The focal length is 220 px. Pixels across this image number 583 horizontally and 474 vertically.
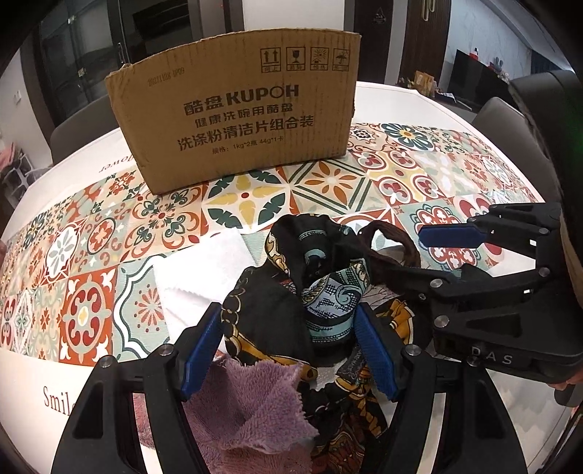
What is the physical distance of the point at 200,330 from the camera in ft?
0.286

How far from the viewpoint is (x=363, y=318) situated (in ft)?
0.328

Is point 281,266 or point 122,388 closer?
point 122,388

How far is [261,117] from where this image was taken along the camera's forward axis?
18.2 cm

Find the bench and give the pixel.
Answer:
(464, 112)

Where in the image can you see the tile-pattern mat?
(255,197)

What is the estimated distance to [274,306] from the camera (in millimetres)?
102

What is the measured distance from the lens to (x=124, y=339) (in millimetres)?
132

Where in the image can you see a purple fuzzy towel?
(248,408)

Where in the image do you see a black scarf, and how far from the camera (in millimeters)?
[292,292], 114 millimeters

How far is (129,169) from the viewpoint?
0.268 metres

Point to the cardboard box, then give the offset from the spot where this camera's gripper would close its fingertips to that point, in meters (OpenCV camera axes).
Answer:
(237, 113), offset (-0.046, -0.155, 0.041)

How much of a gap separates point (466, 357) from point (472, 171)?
33.9cm

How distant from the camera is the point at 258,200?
0.210m

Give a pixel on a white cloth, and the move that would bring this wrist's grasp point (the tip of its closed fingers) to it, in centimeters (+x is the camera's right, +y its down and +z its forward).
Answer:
(204, 270), offset (-6.4, -1.8, 3.0)

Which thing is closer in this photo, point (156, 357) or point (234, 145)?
point (156, 357)

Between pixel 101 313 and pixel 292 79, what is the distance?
0.269 m

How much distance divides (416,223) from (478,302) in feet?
0.432

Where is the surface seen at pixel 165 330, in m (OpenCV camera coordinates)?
(-0.092, 0.061, 0.140)

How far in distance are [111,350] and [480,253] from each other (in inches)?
13.92

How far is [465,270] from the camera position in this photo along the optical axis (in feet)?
0.334

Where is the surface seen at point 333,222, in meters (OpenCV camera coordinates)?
(0.028, -0.015, 0.135)

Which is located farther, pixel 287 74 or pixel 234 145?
pixel 234 145
